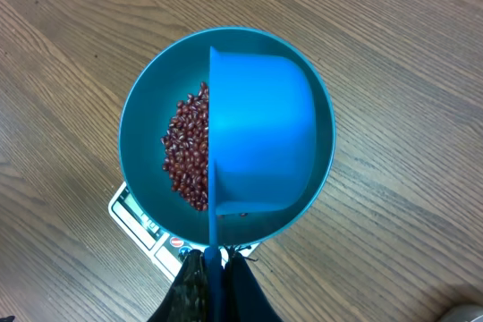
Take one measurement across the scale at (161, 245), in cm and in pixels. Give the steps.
Real span ≈ 10.0 cm
Edge pixels: (117, 191), (179, 254)
Apparent span = √((179 − 117)² + (254 − 191)²) = 88 px
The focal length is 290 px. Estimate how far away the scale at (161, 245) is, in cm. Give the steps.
Depth = focal length × real span ÷ apparent span = 290 × 10.0 ÷ 88 = 33.0 cm
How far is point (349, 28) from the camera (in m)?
0.301
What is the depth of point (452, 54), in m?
0.276
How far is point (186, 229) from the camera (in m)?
0.233
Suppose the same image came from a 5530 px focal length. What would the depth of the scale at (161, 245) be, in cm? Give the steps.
Depth = focal length × real span ÷ apparent span = 5530 × 10.0 ÷ 88 = 628.4 cm
